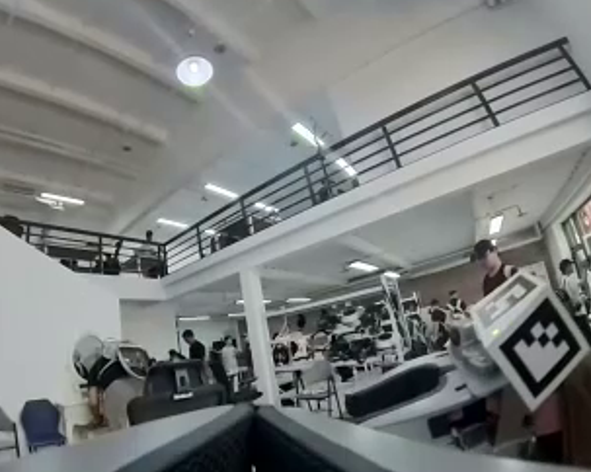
camera range to the spot at pixel (389, 157): 4.1 metres
the spot at pixel (22, 69) depth: 3.2 metres
larger camera distance the spot at pixel (16, 293) or the spot at pixel (318, 69): the spot at pixel (318, 69)
the spot at pixel (14, 129) camera distance: 4.0 metres
the spot at pixel (328, 45) vs the spot at pixel (365, 352) depth delta: 1.0 metres
range the spot at pixel (22, 69) to the spot at pixel (365, 352): 6.7 metres
